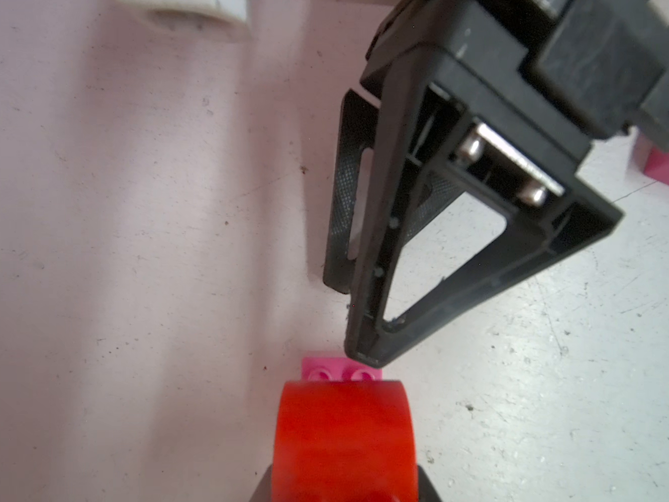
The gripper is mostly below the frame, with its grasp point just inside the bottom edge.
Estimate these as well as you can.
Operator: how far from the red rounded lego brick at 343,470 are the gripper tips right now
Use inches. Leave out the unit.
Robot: 1.2
